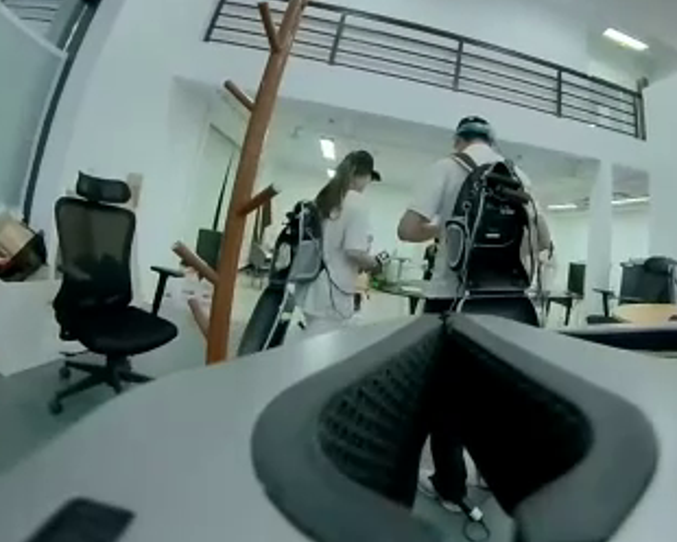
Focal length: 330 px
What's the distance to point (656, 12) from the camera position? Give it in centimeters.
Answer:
258.3 cm
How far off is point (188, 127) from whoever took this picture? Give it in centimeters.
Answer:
406.5 cm
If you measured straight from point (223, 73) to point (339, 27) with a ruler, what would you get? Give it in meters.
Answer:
1.452 m
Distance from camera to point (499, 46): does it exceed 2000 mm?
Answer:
yes
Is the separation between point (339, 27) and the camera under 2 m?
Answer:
no
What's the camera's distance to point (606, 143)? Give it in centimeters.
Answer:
325.0 cm
